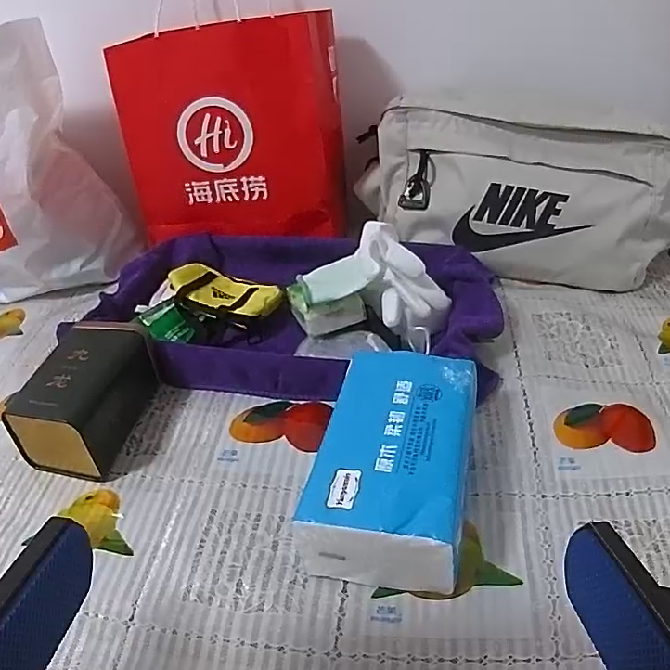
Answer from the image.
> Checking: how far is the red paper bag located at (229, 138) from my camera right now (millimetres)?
Approx. 560 mm.
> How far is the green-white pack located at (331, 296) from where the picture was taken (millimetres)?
Approx. 477 mm.
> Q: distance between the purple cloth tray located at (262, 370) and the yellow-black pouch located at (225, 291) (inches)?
Approx. 5.0 in.
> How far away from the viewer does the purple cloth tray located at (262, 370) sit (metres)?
Approx. 0.451 m.
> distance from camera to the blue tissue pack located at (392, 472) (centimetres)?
Approx. 31.1 cm.
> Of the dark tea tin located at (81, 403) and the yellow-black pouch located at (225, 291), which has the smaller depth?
The dark tea tin.
